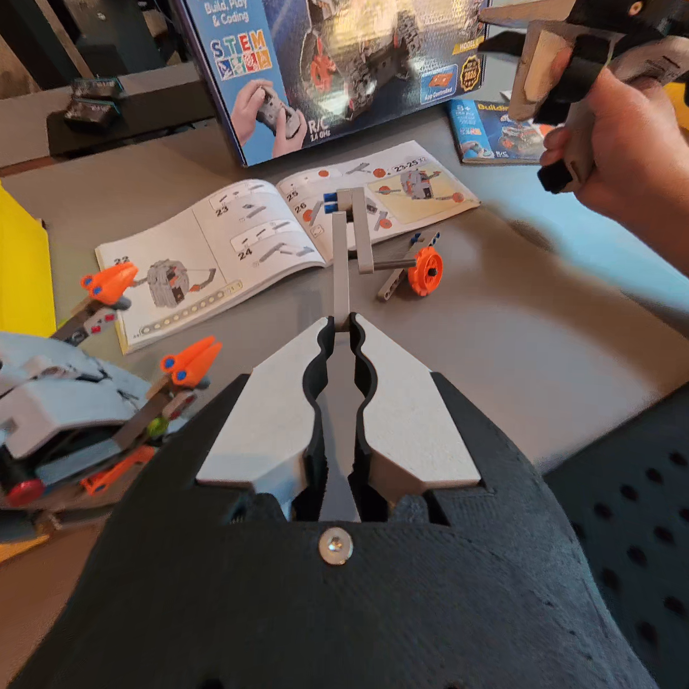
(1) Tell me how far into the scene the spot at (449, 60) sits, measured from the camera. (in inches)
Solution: Close to 12.9 inches.
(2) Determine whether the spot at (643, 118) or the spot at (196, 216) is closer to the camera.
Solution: The closer one is the spot at (643, 118).
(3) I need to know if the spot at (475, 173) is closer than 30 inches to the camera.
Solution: Yes
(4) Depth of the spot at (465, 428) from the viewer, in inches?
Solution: The depth is 3.0 inches.
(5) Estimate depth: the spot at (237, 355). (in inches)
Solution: Close to 9.1 inches.
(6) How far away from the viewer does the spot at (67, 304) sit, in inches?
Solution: Roughly 9.8 inches from the viewpoint.
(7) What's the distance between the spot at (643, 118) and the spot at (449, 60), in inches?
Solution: Best guess: 8.8 inches.
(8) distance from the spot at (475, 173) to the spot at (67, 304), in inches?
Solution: I get 16.9 inches.
